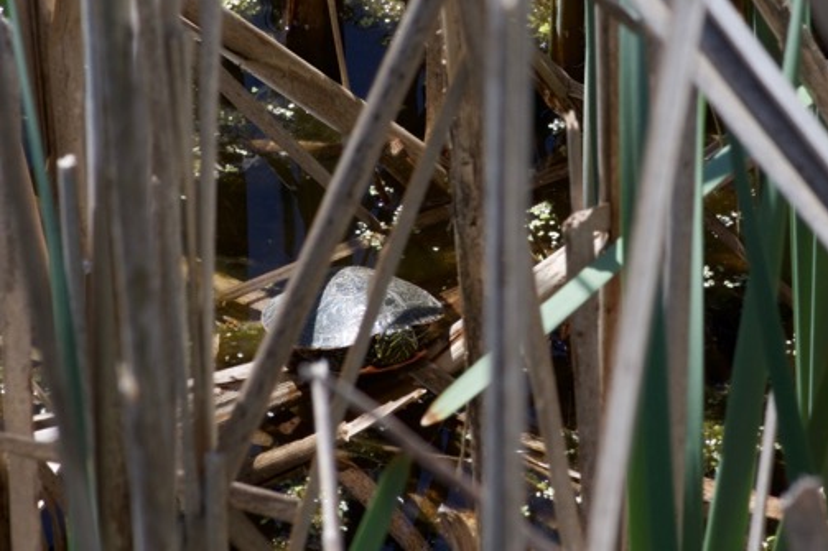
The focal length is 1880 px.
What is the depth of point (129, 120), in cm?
110.1
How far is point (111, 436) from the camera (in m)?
1.288
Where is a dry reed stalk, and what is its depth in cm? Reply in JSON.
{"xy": [344, 188], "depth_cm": 119.8}
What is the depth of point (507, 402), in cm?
95.9
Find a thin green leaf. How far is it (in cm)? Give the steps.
Location: (548, 324)
Edges: (423, 425), (623, 244)
Span in pixels = sqrt((623 - 423)^2 + (425 - 244)^2) = 270 px
Physical span ≈ 20.0 cm
Distance = focal length * physical span / span in pixels = 1880 * 20.0 / 270 = 139.3 cm
